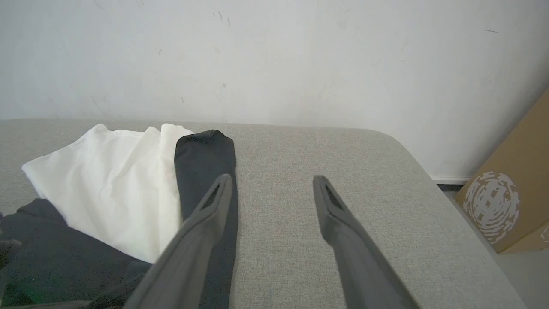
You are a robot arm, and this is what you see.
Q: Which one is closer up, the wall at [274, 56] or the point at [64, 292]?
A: the point at [64, 292]
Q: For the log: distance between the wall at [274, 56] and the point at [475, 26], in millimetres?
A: approximately 483 mm
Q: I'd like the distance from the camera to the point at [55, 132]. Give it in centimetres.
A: approximately 42.7 cm
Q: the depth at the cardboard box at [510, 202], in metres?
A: approximately 0.595 m
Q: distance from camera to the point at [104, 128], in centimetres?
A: approximately 41.9 cm
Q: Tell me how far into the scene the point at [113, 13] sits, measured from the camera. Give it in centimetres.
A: approximately 45.7 cm
